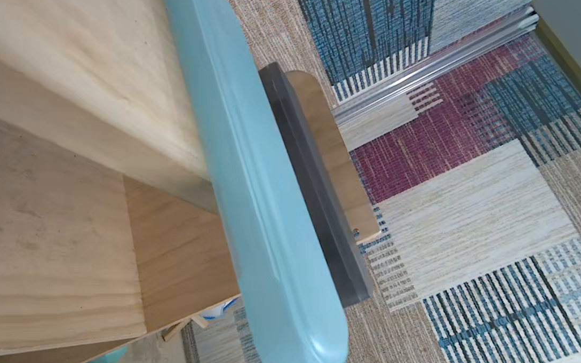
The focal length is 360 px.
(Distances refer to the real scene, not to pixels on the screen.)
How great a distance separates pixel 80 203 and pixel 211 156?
28.9 cm

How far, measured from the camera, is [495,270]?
2.173ft

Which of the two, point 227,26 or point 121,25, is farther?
point 227,26

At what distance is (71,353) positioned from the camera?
16.21 inches

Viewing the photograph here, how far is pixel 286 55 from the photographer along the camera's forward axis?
62.6 centimetres

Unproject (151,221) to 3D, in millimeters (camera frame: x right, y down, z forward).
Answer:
(-162, 44, 420)

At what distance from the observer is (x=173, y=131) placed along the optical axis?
13.1 cm

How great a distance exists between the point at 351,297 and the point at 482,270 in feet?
1.741

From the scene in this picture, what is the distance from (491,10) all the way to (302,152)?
656 millimetres

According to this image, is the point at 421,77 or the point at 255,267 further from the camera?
the point at 421,77

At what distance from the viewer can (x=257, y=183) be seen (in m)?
0.141

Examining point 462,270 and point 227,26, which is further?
point 462,270

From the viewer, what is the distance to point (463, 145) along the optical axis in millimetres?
748

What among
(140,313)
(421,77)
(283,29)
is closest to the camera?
(140,313)

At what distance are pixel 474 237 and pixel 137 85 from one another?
2.344 feet

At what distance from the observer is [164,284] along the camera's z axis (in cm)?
39.2

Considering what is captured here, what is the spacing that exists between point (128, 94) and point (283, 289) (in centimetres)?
7.8

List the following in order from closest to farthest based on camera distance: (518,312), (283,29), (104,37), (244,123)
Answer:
(104,37), (244,123), (283,29), (518,312)

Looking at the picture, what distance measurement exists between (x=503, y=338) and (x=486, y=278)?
0.101 m

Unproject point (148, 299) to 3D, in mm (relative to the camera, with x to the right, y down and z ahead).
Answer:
(-157, 122, 394)

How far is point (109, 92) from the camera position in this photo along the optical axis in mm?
103

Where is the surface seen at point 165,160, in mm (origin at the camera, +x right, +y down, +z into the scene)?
(-42, -6, 123)

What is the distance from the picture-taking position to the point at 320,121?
38.3 cm
